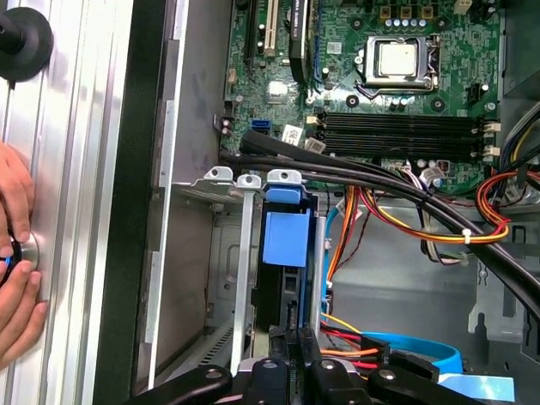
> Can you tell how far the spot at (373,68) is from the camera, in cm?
Around 30.8 cm.
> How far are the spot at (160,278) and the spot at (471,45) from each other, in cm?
About 32.6 cm apart.
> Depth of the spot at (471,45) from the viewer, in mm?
Somewhere near 304 mm.
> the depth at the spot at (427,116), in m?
I'd say 0.299 m.
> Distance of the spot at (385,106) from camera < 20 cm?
no
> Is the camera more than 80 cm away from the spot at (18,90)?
no
